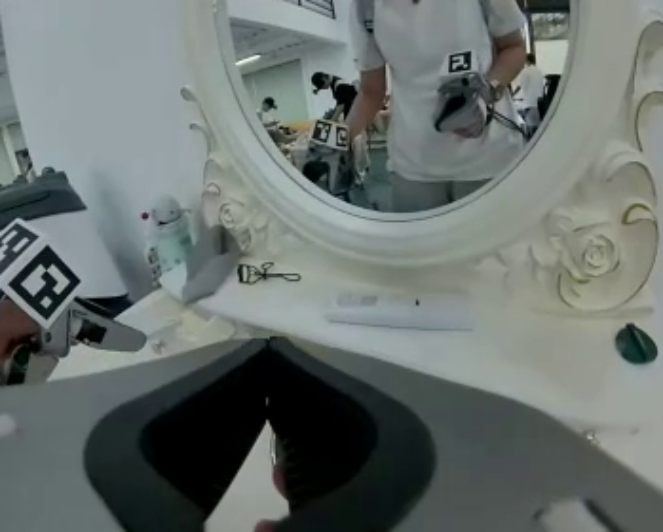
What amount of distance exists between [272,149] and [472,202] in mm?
289

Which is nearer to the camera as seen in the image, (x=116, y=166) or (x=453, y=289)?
(x=453, y=289)

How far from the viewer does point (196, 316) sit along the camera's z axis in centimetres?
49.1

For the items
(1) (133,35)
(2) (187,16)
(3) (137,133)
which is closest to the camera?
(2) (187,16)

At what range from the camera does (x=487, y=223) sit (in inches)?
12.18

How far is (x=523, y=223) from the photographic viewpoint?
0.952 ft

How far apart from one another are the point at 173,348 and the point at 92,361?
199 mm

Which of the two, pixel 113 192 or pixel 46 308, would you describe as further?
pixel 113 192

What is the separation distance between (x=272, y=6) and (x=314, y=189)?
393.3 cm

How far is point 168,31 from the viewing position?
1.050ft

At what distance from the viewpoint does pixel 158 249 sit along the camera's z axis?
521 millimetres

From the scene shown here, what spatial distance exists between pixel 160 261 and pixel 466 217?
557mm

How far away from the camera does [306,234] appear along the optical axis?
415 mm

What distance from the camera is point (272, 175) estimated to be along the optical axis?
397 millimetres

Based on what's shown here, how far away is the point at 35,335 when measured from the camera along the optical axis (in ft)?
0.60

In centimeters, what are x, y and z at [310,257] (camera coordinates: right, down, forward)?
(-3.2, -1.3, 44.9)

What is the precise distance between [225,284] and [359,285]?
0.22 meters

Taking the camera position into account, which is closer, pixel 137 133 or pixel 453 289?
pixel 453 289

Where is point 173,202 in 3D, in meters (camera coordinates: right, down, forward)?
(-0.304, -0.116, 0.491)

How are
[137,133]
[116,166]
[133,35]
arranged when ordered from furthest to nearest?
1. [116,166]
2. [137,133]
3. [133,35]

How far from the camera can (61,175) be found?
0.58m

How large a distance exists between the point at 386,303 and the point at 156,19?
58.3 cm

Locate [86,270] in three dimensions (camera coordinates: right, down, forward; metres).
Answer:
(-0.631, 0.043, 0.593)
